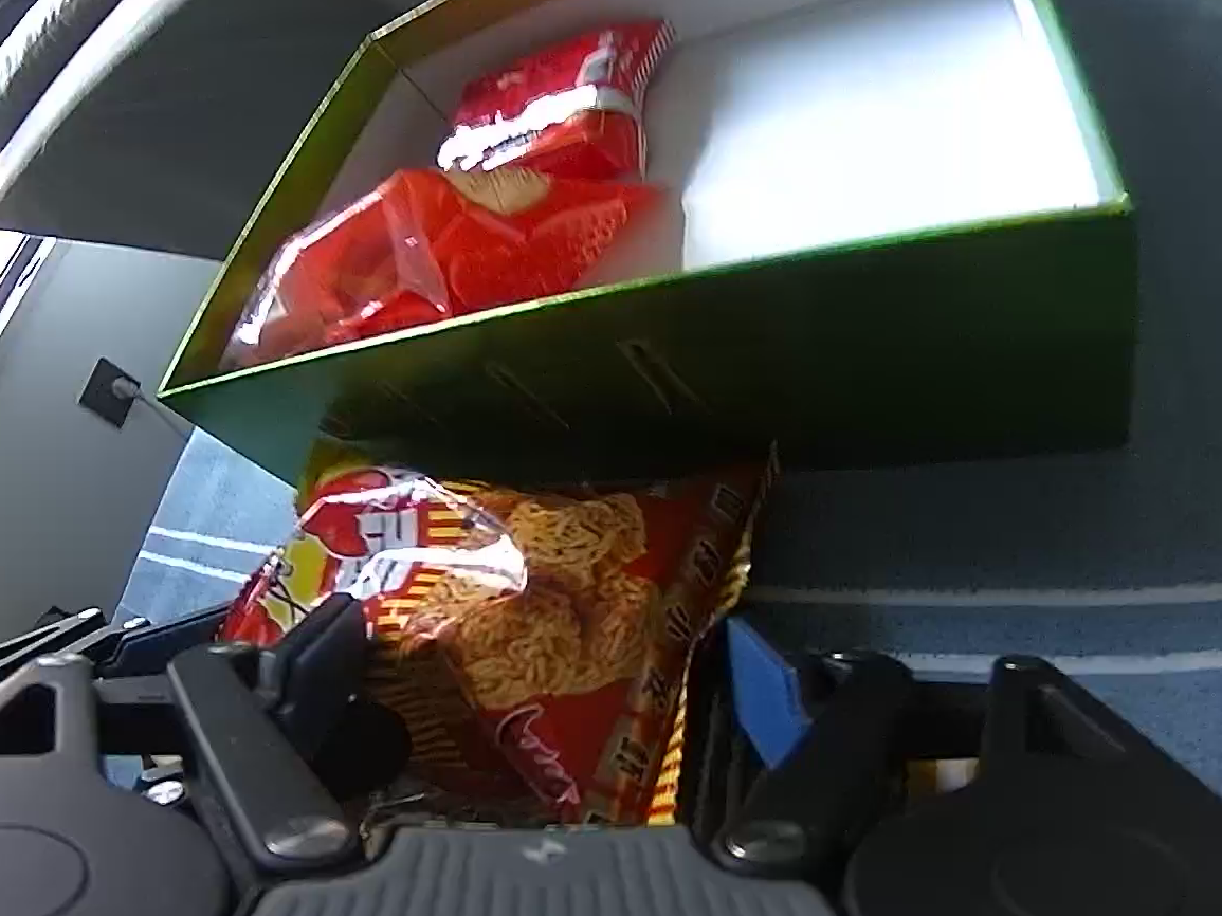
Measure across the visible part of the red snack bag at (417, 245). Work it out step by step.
True size ≈ 12.8 cm
Opposite edges: (260, 283), (656, 189)
Size in the image = √((656 − 260)² + (283 − 189)²) = 407 px
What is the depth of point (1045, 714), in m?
0.07
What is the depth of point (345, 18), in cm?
48.9
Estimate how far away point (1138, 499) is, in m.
0.12
